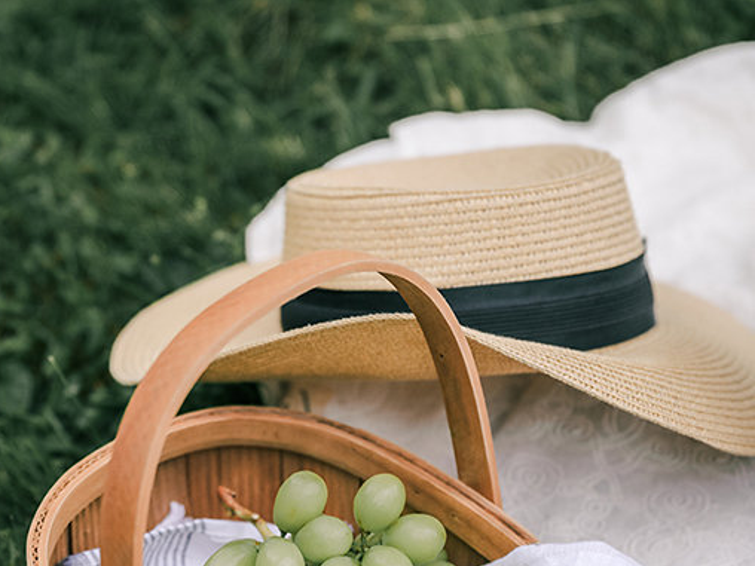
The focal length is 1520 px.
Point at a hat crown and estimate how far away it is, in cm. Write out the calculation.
Pixel: (470, 216)
Edges: (286, 216), (633, 213)
Apparent size = √((633 - 286)² + (216 - 213)²) = 347 px
Physical size ≈ 17.5 cm
Distance from the camera = focal length × physical size / apparent size = 1520 × 17.5 / 347 = 76.7 cm
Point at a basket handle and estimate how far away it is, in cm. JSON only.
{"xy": [167, 406], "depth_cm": 57.0}
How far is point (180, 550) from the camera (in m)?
0.75
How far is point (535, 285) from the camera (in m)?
0.76
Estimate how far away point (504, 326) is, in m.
0.75
